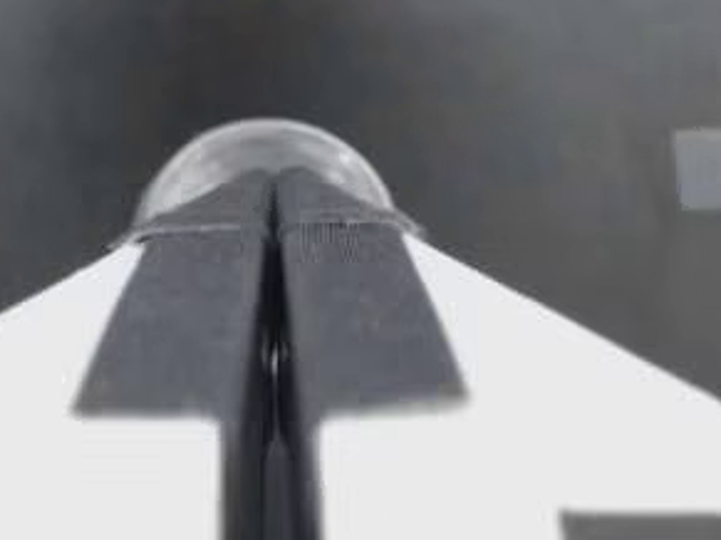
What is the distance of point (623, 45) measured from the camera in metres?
0.33

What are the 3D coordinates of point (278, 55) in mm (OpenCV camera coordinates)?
(-17, -44, 322)

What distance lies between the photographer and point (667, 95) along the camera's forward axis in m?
0.33

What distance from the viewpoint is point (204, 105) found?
0.32 metres

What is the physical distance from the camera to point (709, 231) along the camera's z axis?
1.034ft

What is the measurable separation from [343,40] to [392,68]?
1.2cm

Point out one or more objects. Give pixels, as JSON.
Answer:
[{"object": "cup", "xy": [249, 157]}]

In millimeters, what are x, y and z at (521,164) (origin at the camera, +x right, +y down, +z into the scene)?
(32, -21, 317)

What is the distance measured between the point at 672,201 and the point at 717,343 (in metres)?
0.03

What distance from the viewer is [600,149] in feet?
1.05

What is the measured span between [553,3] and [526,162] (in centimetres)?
3.9

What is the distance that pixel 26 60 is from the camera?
315mm

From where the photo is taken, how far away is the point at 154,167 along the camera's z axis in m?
0.31

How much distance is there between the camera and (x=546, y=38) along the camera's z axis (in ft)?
1.08
